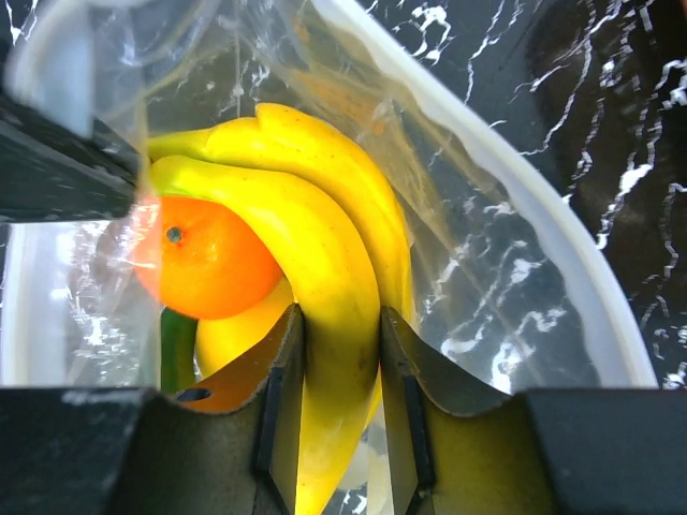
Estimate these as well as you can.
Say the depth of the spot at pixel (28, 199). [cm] Approximately 9.0 centimetres
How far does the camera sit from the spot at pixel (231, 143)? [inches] Approximately 5.4 inches
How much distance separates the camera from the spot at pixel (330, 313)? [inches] Approximately 5.1 inches
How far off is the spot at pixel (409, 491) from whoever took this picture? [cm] Approximately 7.1 centimetres
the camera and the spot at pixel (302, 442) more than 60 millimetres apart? Yep
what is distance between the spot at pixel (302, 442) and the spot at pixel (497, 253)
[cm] Approximately 22.4 centimetres
